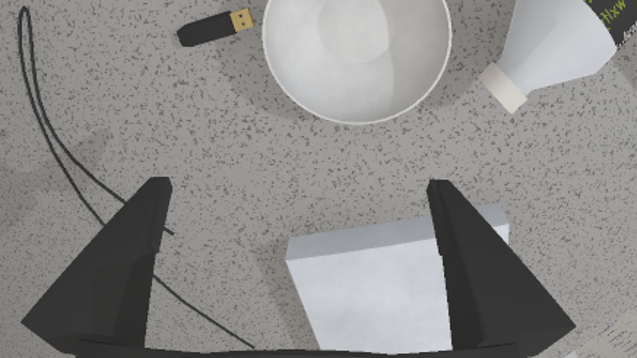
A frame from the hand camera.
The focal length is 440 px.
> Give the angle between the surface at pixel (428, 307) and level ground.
0°
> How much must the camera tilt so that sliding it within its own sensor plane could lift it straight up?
57°
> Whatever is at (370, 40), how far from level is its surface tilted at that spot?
0°
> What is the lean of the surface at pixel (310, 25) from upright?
63°
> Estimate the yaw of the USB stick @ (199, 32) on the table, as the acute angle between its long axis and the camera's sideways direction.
15°
